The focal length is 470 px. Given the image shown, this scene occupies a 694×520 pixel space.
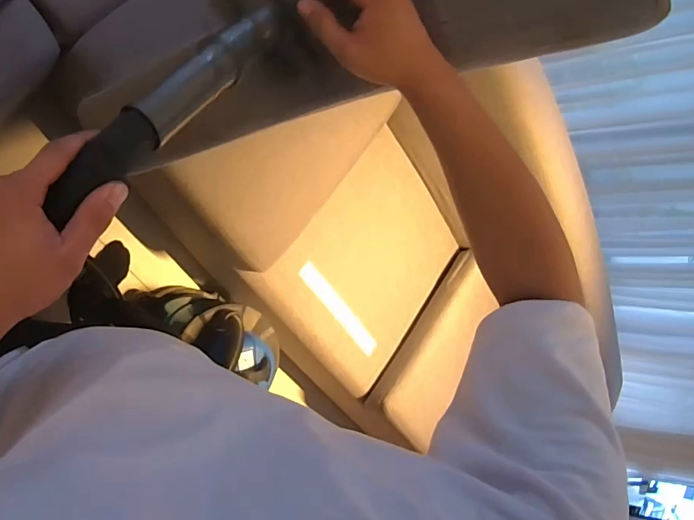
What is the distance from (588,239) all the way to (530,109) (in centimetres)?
69.3

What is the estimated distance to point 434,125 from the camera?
0.384m

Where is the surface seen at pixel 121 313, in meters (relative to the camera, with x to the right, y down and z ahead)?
(-0.489, 0.129, 0.943)

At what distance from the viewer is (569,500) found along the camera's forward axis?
22.8 centimetres

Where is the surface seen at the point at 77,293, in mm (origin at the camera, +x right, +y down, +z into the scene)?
(-706, 108, 1097)

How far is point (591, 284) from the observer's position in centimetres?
179.6

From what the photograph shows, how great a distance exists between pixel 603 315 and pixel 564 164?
918mm

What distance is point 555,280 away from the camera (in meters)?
0.381

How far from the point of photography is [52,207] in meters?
0.243

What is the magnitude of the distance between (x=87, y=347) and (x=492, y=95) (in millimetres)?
1201

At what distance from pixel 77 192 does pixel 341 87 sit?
0.311 m

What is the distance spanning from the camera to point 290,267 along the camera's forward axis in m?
1.325

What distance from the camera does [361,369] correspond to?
5.100 ft

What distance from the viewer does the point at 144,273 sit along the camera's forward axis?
1.353 metres

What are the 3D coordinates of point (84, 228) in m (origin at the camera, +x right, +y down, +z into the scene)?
(-0.158, -0.016, 0.252)

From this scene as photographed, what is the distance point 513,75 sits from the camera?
1.228m
